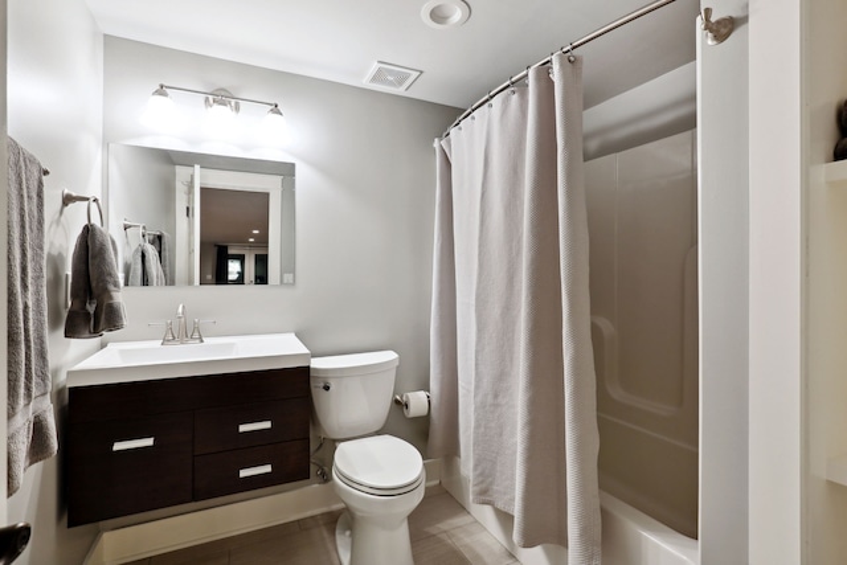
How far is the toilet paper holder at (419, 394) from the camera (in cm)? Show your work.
Edge pixels: (394, 397), (429, 399)
Physical size ≈ 21.3 cm
Apparent size = √((429 − 394)² + (399 − 397)²) = 35 px
Focal length ≈ 390 px
Distance = focal length × physical size ÷ apparent size = 390 × 21.3 ÷ 35 = 237.3 cm
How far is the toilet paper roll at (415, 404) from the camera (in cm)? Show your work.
Edge pixels: (415, 391), (415, 417)
Physical size ≈ 15.4 cm
Apparent size = 417 − 391 = 26 px
Distance = focal length × physical size ÷ apparent size = 390 × 15.4 ÷ 26 = 231.0 cm
